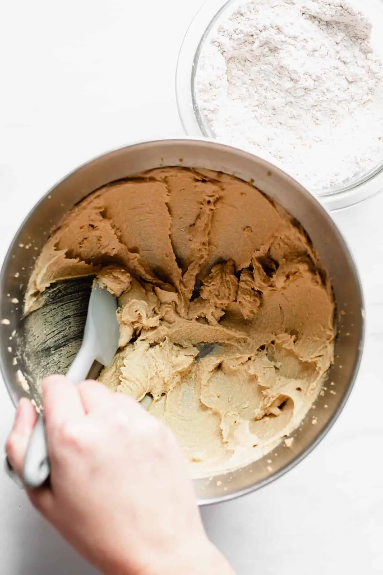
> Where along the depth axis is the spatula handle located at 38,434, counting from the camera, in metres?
0.423
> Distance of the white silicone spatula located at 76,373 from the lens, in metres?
0.507
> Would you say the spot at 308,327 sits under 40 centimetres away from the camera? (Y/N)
N
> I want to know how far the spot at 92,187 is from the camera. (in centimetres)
47.9
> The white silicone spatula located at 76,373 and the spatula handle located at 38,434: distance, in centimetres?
8.8
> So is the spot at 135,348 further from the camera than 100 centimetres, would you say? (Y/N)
N
